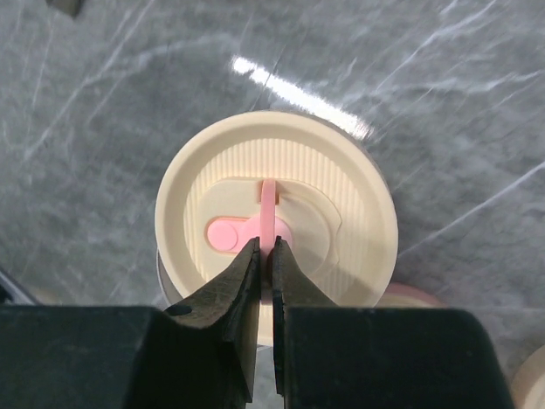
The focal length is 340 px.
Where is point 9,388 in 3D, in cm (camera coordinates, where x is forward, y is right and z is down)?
(3.0, -2.3, 1.6)

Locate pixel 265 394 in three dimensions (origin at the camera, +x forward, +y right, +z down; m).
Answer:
(0.070, -0.002, 0.039)

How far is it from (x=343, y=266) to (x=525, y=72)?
172 millimetres

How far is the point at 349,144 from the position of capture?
14.1 cm

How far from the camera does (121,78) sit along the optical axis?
1.002 ft

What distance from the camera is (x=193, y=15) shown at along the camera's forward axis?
10.99 inches

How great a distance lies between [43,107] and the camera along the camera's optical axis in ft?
1.109

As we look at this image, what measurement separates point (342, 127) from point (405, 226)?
3.23 inches

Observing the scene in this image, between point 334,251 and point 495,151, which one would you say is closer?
point 334,251

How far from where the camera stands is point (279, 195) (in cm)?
15.6

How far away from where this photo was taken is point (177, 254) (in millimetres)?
175

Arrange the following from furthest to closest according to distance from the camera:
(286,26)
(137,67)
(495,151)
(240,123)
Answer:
(137,67), (286,26), (495,151), (240,123)

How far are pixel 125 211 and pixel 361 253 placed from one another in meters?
0.233

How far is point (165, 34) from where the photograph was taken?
11.36 inches

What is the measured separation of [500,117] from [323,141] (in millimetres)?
143

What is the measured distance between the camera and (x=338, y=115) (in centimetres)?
24.4

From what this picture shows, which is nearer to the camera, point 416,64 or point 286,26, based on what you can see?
point 416,64

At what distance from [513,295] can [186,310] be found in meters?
0.223

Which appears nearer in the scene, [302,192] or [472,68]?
[302,192]

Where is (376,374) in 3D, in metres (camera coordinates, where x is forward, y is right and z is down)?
(0.029, 0.009, 0.015)

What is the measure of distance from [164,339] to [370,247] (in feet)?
0.416

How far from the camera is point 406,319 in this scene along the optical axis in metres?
0.033

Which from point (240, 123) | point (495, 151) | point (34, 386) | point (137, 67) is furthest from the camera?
point (137, 67)
